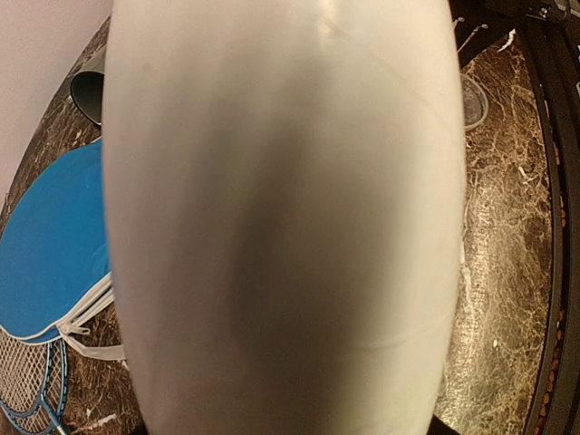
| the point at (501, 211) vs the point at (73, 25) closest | The point at (501, 211) |
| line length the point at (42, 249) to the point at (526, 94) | 0.495 meters |
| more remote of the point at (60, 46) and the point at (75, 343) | The point at (60, 46) |
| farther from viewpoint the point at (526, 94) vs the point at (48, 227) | The point at (48, 227) |
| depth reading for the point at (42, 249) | 0.252 meters |
